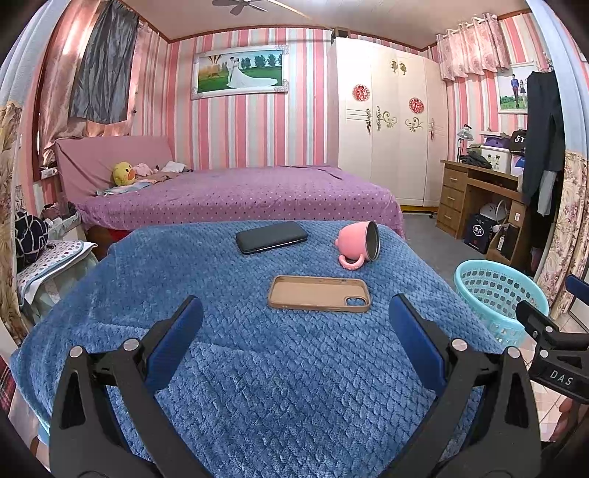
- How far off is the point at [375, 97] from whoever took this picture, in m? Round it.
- about 2.1 m
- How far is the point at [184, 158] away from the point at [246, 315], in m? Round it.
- about 3.1 m
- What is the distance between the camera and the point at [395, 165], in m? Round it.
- about 2.4 m
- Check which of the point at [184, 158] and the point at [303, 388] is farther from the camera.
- the point at [184, 158]
